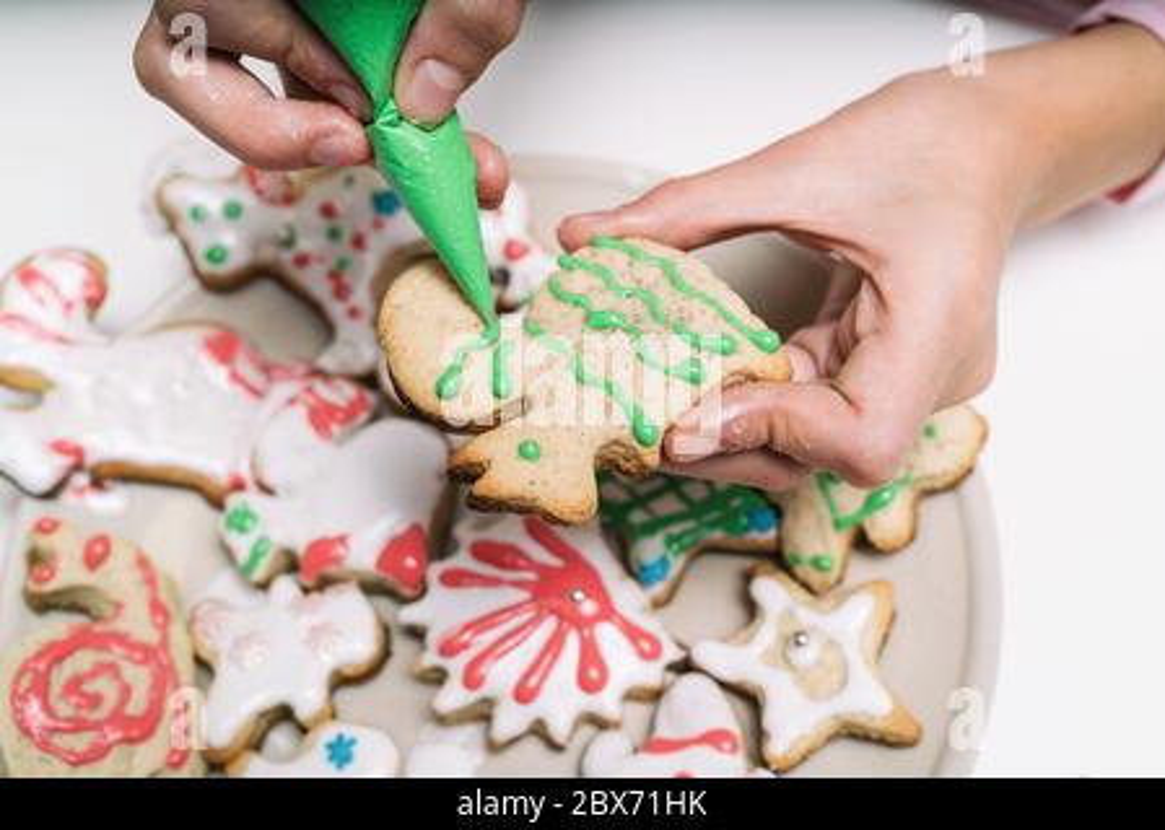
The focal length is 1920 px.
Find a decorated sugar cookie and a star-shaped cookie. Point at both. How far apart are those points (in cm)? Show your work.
Decorated sugar cookie: at (572, 369), depth ≈ 42.5 cm
Star-shaped cookie: at (813, 667), depth ≈ 48.0 cm
Gap across the image ≈ 9.5 cm
Depth gap = 48.0 − 42.5 = 5.5 cm
Distance = √(gap across the image² + depth gap²) = √(9.5² + 5.5²) = 11.0 cm
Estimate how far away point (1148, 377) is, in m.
0.54
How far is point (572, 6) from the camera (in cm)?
61.7
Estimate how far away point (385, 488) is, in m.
0.50
